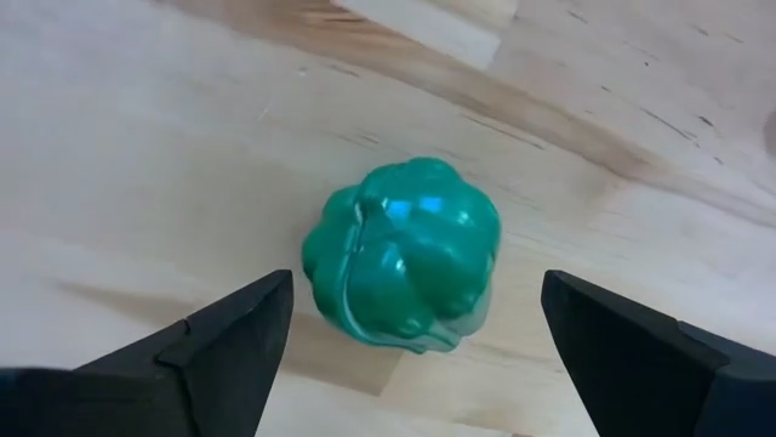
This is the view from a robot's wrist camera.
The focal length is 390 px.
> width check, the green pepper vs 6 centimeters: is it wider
No
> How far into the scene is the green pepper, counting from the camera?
Roughly 8.7 centimeters
